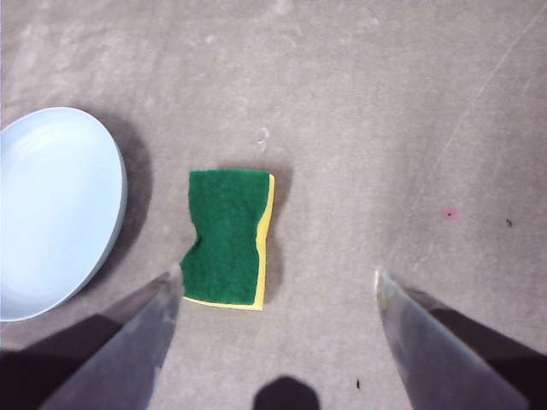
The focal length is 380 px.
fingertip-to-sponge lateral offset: 40mm left.
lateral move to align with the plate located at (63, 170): 210mm left.
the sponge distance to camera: 273mm.
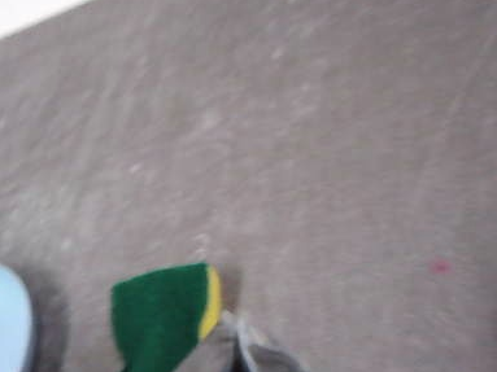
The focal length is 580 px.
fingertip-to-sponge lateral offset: 41mm left.
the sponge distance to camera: 336mm.
